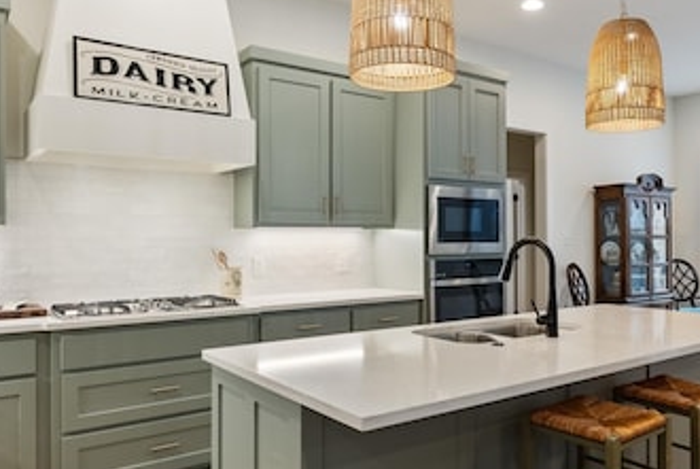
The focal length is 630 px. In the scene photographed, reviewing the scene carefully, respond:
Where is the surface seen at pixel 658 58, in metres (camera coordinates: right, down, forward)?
(1.27, -0.72, 2.47)

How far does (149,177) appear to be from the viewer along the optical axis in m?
3.82

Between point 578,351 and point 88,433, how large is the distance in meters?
2.27

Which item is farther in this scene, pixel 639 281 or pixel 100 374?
pixel 639 281

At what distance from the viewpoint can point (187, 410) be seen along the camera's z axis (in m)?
3.30

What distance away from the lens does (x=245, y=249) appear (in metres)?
4.13

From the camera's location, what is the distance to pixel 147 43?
336 cm

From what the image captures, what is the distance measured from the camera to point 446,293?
13.7 feet

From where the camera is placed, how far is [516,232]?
5825mm

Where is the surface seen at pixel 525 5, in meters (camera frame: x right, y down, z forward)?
(1.29, -1.68, 4.52)

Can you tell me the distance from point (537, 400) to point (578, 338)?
13.4 inches

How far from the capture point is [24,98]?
11.4 feet

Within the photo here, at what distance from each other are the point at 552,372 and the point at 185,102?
2.45 m

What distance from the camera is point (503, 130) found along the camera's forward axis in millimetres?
4601

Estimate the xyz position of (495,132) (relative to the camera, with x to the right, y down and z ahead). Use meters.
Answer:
(1.08, -0.75, 4.55)

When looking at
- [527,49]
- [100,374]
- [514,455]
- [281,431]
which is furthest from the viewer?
[527,49]

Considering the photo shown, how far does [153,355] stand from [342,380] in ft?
5.87

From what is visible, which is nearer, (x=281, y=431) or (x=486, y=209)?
(x=281, y=431)

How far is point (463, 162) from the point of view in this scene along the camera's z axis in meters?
4.34

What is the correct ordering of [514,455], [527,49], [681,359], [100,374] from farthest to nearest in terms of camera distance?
[527,49]
[100,374]
[681,359]
[514,455]

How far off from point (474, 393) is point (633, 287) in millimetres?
5009

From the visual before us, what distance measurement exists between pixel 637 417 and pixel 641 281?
456 cm
